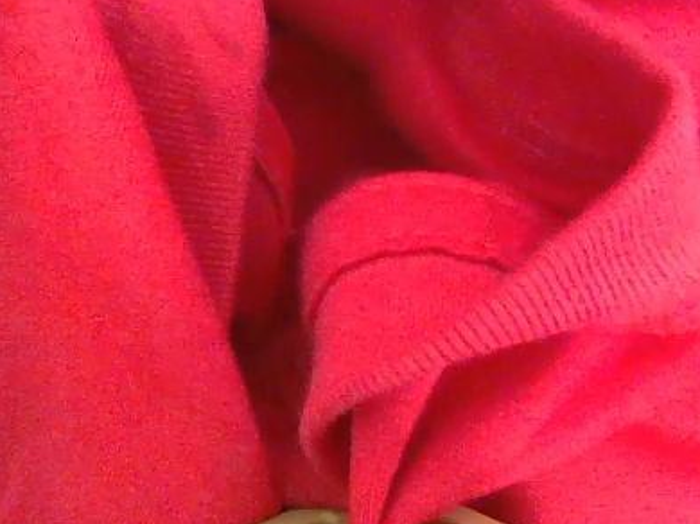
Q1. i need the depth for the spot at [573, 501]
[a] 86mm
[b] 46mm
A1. [a] 86mm

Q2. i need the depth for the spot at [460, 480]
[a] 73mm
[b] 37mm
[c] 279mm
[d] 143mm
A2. [a] 73mm

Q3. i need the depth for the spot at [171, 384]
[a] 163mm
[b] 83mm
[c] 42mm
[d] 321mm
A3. [b] 83mm

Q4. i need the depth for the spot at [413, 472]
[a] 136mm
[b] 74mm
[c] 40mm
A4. [b] 74mm

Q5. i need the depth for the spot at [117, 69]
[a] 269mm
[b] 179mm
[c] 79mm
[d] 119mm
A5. [c] 79mm

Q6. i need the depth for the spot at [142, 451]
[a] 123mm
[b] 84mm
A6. [b] 84mm

